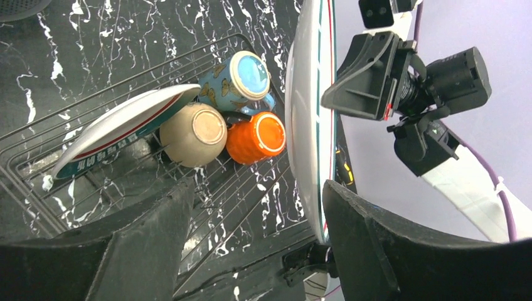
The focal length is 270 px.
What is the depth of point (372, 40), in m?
0.31
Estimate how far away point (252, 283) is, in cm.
54.3
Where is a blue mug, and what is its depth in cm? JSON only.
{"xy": [241, 78], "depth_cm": 42.8}
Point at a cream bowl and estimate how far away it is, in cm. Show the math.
Pixel: (193, 128)
Endpoints: (169, 157), (220, 115)
Size in the image = sqrt((220 - 169)^2 + (157 - 115)^2) = 66 px
Real size: about 10.9 cm
Distance from the camera = focal length * real size / size in the image = 270 * 10.9 / 66 = 44.6 cm
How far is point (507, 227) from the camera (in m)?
0.35
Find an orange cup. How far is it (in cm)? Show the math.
Pixel: (257, 135)
Endpoints: (248, 120), (263, 159)
Size in the image = sqrt((263 - 248)^2 + (159 - 120)^2) = 42 px
Real size: about 7.5 cm
Distance from the camera = focal length * real size / size in the image = 270 * 7.5 / 42 = 48.2 cm
